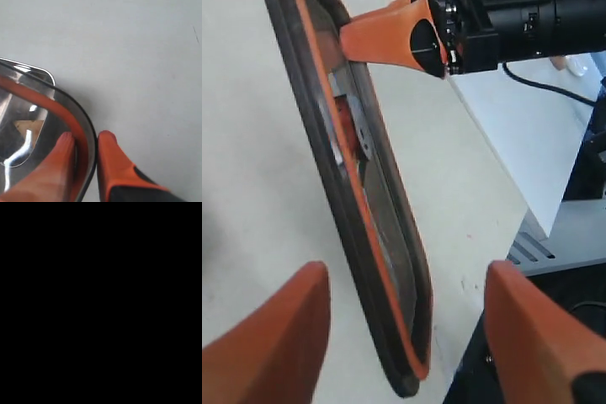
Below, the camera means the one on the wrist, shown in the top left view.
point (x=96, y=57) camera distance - 35 centimetres
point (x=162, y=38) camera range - 32 centimetres
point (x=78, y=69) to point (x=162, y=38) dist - 14 centimetres
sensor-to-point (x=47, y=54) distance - 39 centimetres
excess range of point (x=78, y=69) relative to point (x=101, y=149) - 26 centimetres
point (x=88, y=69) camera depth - 35 centimetres
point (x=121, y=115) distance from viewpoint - 31 centimetres
